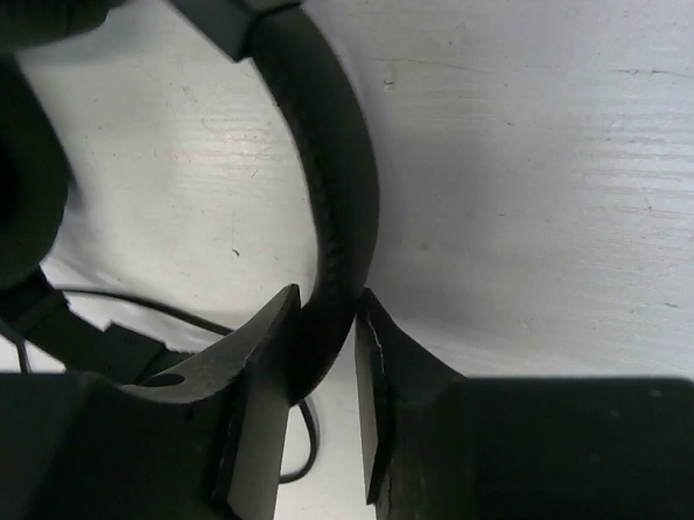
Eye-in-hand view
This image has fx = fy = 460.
To push the padded headband located at (242,2) toward the headphones located at (28,2), which side of the padded headband located at (242,2) does my hand go on, left or right, from the camera's view?

right

If I tell you to grab whichever is farther left in the image, which do you take, the padded headband located at (242,2) or the headphones located at (28,2)?

the headphones

